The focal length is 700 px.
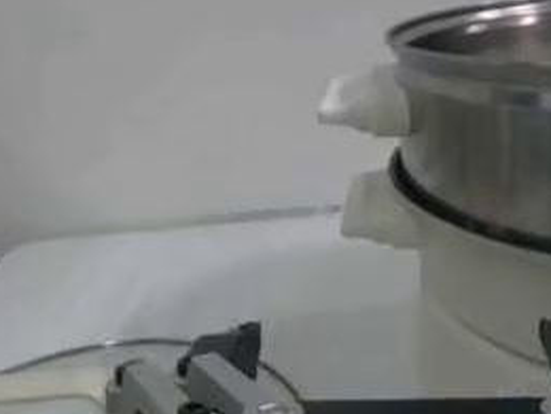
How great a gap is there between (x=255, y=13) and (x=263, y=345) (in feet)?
1.11

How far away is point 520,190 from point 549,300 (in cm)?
4.7

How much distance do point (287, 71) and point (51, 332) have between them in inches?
12.95

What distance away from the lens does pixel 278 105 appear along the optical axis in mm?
730

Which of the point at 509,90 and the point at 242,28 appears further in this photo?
the point at 242,28

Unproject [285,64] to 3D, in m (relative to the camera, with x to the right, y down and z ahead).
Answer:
(0.012, -0.145, 0.714)

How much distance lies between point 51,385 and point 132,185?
40.3 cm

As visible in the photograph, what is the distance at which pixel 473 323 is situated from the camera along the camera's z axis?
1.054ft

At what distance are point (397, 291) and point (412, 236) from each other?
23.4 centimetres

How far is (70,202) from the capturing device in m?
0.80

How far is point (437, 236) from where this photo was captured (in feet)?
1.06

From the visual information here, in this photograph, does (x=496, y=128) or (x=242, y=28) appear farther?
(x=242, y=28)

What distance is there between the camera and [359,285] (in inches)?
23.47

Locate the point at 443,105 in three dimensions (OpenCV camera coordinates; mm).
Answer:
(74, -44, 297)

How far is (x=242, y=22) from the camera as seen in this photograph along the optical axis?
0.70 m

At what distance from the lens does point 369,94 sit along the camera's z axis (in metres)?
0.34

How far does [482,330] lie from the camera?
1.042 feet

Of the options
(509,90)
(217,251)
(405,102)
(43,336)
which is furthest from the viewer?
(217,251)

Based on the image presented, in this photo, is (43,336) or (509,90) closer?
(509,90)

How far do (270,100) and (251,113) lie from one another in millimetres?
25

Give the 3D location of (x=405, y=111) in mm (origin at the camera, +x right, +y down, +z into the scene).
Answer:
(63, -46, 330)

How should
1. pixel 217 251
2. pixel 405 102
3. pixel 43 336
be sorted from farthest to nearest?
pixel 217 251, pixel 43 336, pixel 405 102

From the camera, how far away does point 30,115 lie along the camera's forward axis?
0.77 meters
